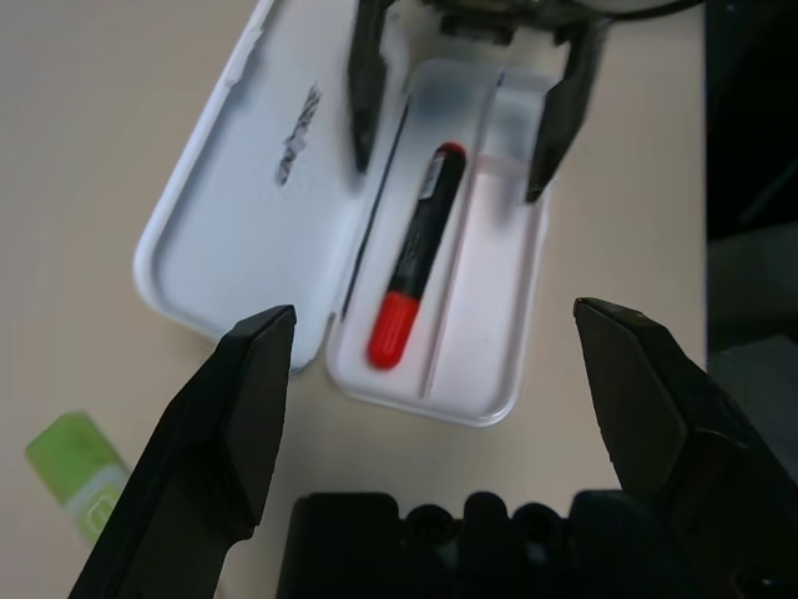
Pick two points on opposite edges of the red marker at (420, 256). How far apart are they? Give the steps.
Physical span ≈ 1.6 cm
Edge pixels: (401, 250), (433, 261)
Apparent span = √((433 − 401)² + (261 − 250)²) = 34 px
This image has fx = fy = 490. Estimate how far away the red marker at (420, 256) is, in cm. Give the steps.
Depth = focal length × physical span / apparent span = 490 × 1.6 / 34 = 23.1 cm
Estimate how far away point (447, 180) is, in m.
0.25
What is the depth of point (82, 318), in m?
0.24
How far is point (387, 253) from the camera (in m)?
0.25
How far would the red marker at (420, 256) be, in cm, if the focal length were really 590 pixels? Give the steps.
Depth = focal length × physical span / apparent span = 590 × 1.6 / 34 = 27.8 cm
